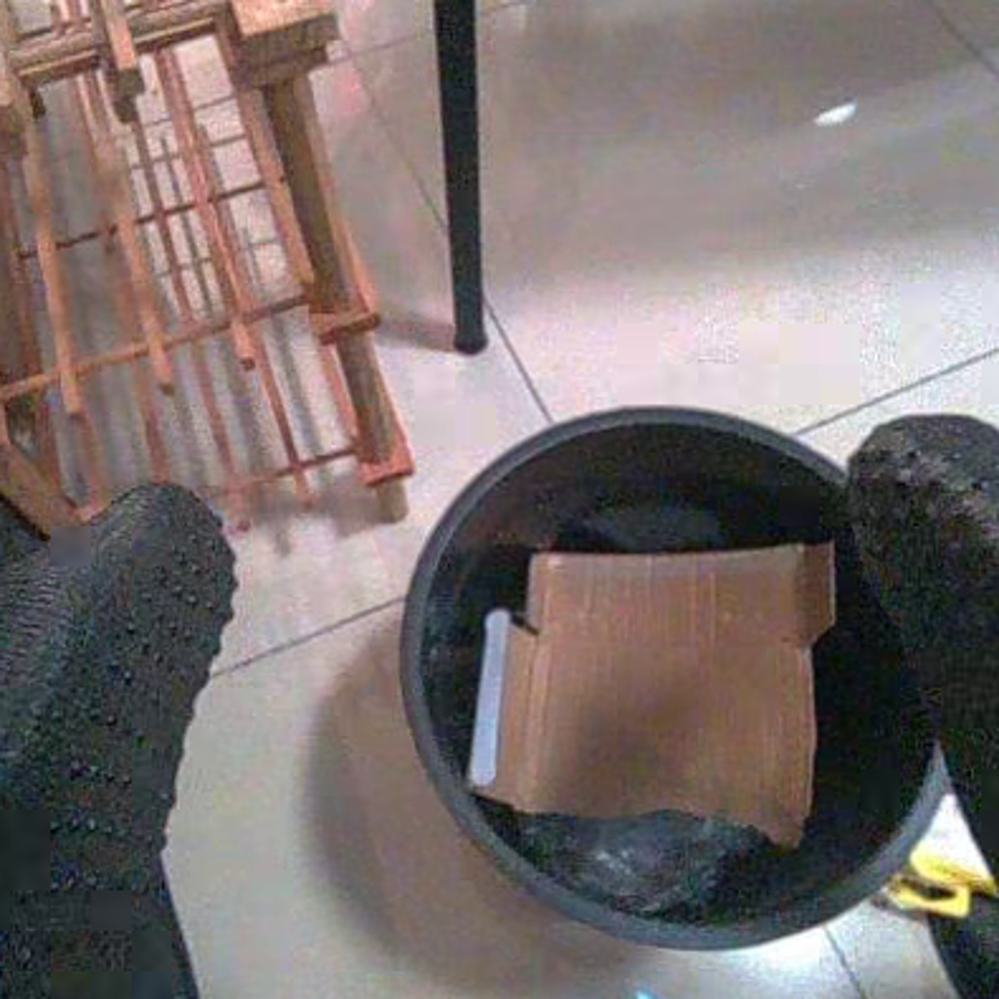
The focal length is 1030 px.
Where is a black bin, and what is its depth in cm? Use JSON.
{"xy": [638, 481], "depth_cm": 56.8}
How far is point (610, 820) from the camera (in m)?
0.553
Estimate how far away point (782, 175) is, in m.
0.874
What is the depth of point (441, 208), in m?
0.878
